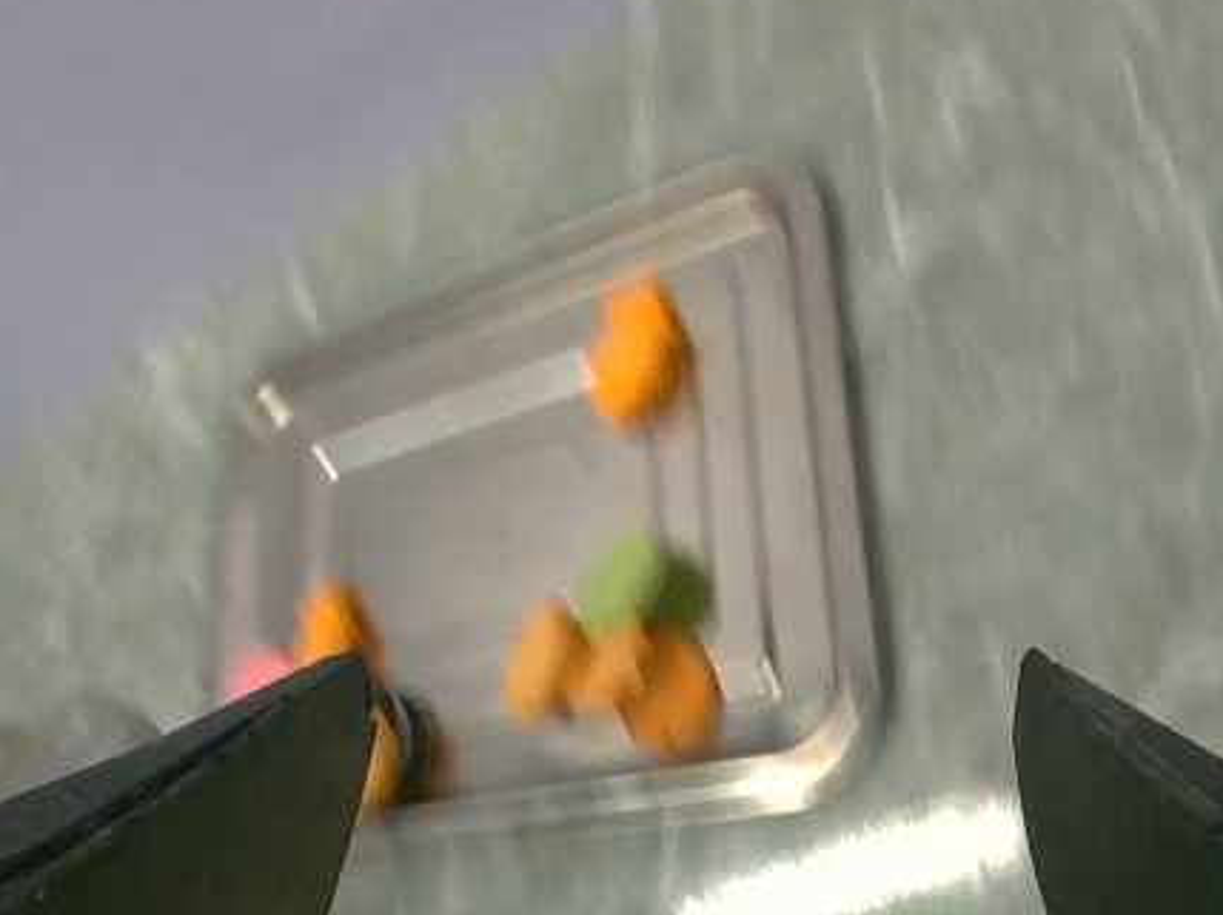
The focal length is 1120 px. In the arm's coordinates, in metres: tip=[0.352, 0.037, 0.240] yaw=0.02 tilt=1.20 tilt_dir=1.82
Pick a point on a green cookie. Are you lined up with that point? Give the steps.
Green cookie: at (628, 580)
Going straight down, the gripper lands at: (1096, 778)
Gap right in the picture ~ -0.158 m
Gap up in the picture ~ 0.076 m
Picture right, in the arm's axes = (cos(yaw), sin(yaw)) = (cos(0.02), sin(0.02)) = (1.000, 0.020)
Picture up, in the arm's axes = (-sin(yaw), cos(yaw)) = (-0.020, 1.000)
Move = gap right * picture right + gap up * picture up = -0.158 * (1.000, 0.020) + 0.076 * (-0.020, 1.000) = (-0.160, 0.073) m
Target = tip + move = (0.352, 0.037) + (-0.160, 0.073) = (0.192, 0.110) m
Length of the move = sqrt((-0.160)**2 + 0.073**2) = 0.176 m
Lined up (within 0.02 m)? 0.176 >= 0.02, so no
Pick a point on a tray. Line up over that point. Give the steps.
Tray: at (449, 468)
Going straight down, the gripper lands at: (1096, 778)
Gap right in the picture ~ -0.276 m
Gap up in the picture ~ 0.147 m
Picture right, in the arm's axes = (cos(yaw), sin(yaw)) = (cos(0.02), sin(0.02)) = (1.000, 0.020)
Picture up, in the arm's axes = (-sin(yaw), cos(yaw)) = (-0.020, 1.000)
Move = gap right * picture right + gap up * picture up = -0.276 * (1.000, 0.020) + 0.147 * (-0.020, 1.000) = (-0.279, 0.141) m
Target = tip + move = (0.352, 0.037) + (-0.279, 0.141) = (0.073, 0.178) m
Length of the move = sqrt((-0.279)**2 + 0.141**2) = 0.313 m
Already lined up (within 0.02 m)? 0.313 >= 0.02, so no
